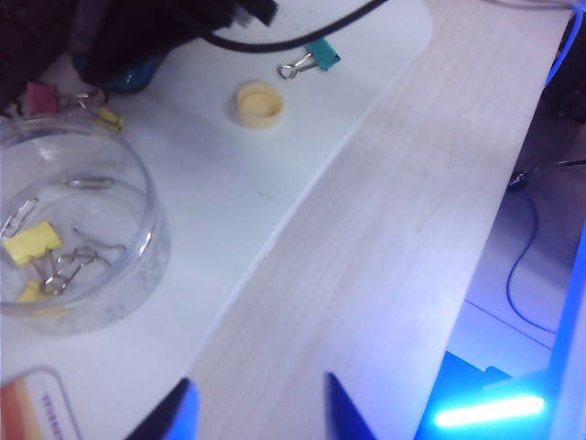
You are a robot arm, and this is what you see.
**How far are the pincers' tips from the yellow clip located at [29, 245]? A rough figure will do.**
Around 8 in to the yellow clip located at [29, 245].

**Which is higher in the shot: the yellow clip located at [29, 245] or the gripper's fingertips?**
In the shot, the yellow clip located at [29, 245] appears higher than the gripper's fingertips.

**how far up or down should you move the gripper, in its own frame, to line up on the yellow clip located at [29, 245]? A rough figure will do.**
In the gripper's frame, the vertical correction needed to align with the yellow clip located at [29, 245] is 2 in down.

